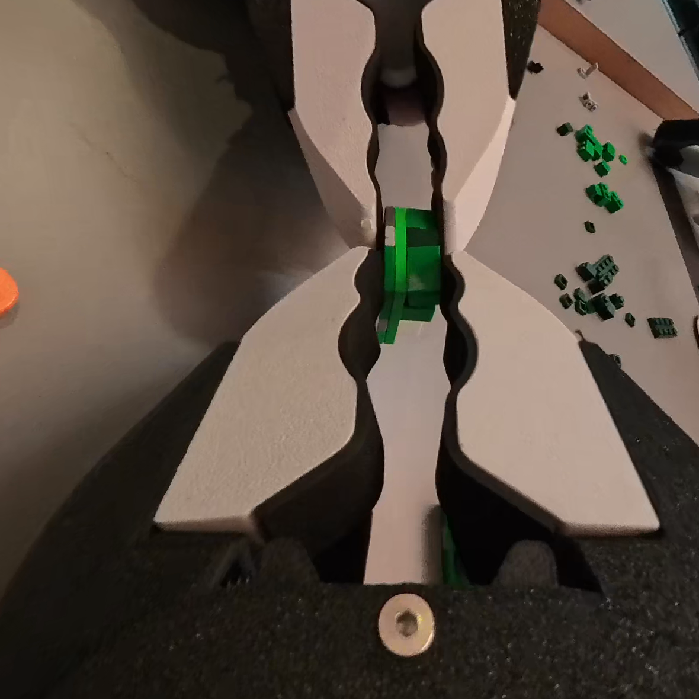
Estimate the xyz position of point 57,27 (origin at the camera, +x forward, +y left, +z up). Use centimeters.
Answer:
(17.9, 10.6, 12.1)

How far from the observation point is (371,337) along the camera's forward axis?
10.9cm

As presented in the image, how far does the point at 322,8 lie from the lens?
0.461 ft

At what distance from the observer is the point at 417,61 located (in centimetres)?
14.7

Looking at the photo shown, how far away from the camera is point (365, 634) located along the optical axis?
53mm

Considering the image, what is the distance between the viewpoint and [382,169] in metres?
0.24

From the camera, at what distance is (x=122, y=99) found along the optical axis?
0.603 ft

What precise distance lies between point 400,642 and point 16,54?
213mm

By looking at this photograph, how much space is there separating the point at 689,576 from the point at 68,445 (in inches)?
5.85

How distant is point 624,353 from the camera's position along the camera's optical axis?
306mm

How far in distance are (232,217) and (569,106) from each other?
0.36 meters

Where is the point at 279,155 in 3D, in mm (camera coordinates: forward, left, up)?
(212, 30, 89)

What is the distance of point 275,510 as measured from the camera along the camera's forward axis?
69 millimetres

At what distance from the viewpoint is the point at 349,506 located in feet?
0.25

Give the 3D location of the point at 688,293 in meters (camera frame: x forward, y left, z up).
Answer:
(0.391, -0.308, 0.052)
